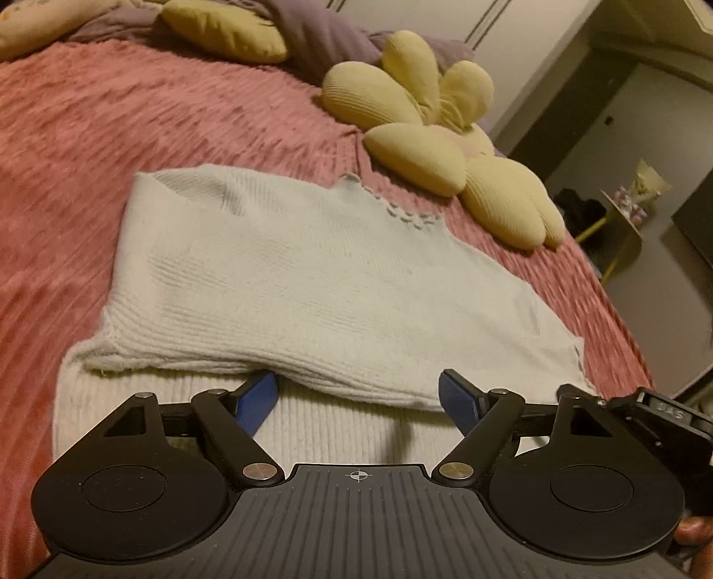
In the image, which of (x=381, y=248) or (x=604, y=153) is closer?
(x=381, y=248)

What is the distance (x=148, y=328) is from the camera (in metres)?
0.13

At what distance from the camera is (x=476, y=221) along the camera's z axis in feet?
1.47

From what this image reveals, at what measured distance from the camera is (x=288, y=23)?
0.50m

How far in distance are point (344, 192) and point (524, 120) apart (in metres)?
3.98

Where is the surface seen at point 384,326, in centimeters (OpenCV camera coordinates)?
(1.8, 2.1, 21.8)

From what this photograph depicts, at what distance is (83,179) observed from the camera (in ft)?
0.59

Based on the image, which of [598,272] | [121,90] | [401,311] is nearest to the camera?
[401,311]

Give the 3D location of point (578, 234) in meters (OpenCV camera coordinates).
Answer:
(1.525, -0.412, 1.910)

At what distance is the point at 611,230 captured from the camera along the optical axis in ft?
6.11

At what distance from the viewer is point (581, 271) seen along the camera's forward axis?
23.18 inches

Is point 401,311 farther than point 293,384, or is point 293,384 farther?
point 401,311

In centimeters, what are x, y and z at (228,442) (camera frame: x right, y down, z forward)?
(-3.1, 3.6, 7.0)

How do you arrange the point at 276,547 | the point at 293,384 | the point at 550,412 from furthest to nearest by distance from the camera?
the point at 293,384
the point at 550,412
the point at 276,547

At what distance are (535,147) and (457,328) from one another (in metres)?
3.76

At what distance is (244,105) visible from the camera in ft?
1.23

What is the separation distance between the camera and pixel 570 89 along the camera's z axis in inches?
103.29

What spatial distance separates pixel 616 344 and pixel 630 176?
7.664 ft

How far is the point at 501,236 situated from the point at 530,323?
16.1 centimetres

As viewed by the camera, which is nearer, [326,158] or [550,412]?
[550,412]

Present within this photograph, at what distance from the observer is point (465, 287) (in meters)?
0.30

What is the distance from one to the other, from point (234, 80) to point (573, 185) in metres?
2.97

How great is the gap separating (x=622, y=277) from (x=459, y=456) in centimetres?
243.4
